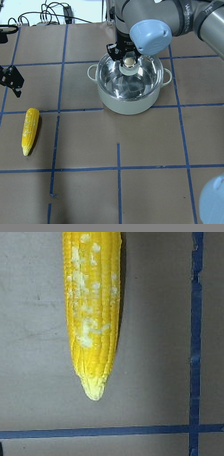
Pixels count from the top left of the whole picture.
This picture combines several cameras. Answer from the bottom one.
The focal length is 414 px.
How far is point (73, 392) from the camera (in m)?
0.435
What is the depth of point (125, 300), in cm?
40.2
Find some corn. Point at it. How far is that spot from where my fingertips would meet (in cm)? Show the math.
Where the fingertips would meet: at (126, 450), depth ≈ 16.0 cm
Corn: at (92, 310), depth ≈ 35.6 cm
Forward = object depth - fingertip depth = 35.6 - 16.0 = 19.6 cm
Right of the fingertips ≈ -1.5 cm
Down from the fingertips ≈ -4.9 cm
Total distance = √(forward² + right² + down²) = √(19.6² + (-1.5)² + (-4.9)²) = 20.3 cm
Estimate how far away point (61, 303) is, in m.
0.404
